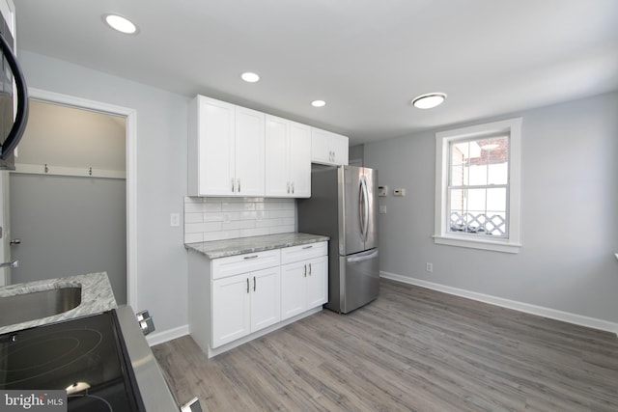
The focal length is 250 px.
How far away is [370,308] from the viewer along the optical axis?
3.19 meters

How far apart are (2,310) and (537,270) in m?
4.37

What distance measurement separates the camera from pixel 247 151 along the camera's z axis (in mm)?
2658

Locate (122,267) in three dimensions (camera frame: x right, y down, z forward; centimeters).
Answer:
(-227, 75, 310)

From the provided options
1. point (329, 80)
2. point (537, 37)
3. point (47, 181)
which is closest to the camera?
point (537, 37)

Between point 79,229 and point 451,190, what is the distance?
4701mm

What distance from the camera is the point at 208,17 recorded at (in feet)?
4.85

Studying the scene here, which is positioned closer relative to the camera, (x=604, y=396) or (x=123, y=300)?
(x=604, y=396)

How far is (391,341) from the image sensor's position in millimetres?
2445

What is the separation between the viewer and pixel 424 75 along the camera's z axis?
84.7 inches

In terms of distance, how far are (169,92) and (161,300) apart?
1977 mm

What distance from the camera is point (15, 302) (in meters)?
1.12

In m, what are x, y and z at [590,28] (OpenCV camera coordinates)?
(1.73, -1.09, 1.56)

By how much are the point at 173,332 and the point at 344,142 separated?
122 inches

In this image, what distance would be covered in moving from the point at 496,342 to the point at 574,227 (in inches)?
60.0

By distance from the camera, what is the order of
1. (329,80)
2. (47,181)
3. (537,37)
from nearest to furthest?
(537,37)
(329,80)
(47,181)

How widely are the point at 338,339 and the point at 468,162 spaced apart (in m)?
2.93

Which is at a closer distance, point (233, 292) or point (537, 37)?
point (537, 37)

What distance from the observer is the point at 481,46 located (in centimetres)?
175

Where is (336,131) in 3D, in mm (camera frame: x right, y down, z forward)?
(417, -1126, 3850)

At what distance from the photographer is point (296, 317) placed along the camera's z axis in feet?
9.35

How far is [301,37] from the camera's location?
5.42 ft

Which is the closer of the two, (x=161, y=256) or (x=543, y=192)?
(x=161, y=256)
